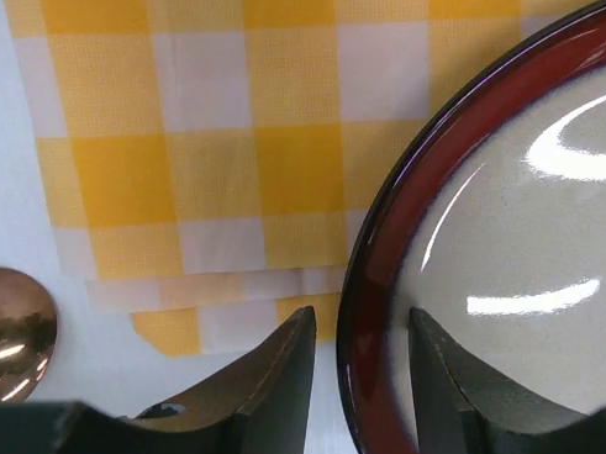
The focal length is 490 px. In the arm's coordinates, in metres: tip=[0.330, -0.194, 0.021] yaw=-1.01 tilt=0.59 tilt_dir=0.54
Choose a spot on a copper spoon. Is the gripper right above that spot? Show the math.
Copper spoon: pixel (10, 307)
Going straight down, the gripper lands at: (345, 327)
Offset right in the picture ≈ -0.108 m
Offset up in the picture ≈ 0.003 m
Picture right, in the arm's axes = (cos(yaw), sin(yaw)) = (cos(-1.01), sin(-1.01)) = (0.532, -0.847)
Picture up, in the arm's axes = (-sin(yaw), cos(yaw)) = (0.847, 0.532)
Move = offset right × picture right + offset up × picture up = -0.108 × (0.532, -0.847) + 0.003 × (0.847, 0.532) = (-0.055, 0.093) m
Target = tip + move = (0.330, -0.194) + (-0.055, 0.093) = (0.275, -0.101) m
Length of the move = √((-0.055)² + 0.093²) = 0.108 m
Lined up (within 0.02 m)? 0.108 ≥ 0.02, so no
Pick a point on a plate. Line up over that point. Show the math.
Plate: pixel (567, 215)
Going straight down, the gripper lands at: (345, 327)
Offset right in the picture ≈ 0.065 m
Offset up in the picture ≈ 0.035 m
Picture right, in the arm's axes = (cos(yaw), sin(yaw)) = (cos(-1.01), sin(-1.01)) = (0.532, -0.847)
Picture up, in the arm's axes = (-sin(yaw), cos(yaw)) = (0.847, 0.532)
Move = offset right × picture right + offset up × picture up = 0.065 × (0.532, -0.847) + 0.035 × (0.847, 0.532) = (0.064, -0.036) m
Target = tip + move = (0.330, -0.194) + (0.064, -0.036) = (0.394, -0.230) m
Length of the move = √(0.064² + (-0.036)²) = 0.073 m
Lined up already (within 0.02 m)? 0.073 ≥ 0.02, so no
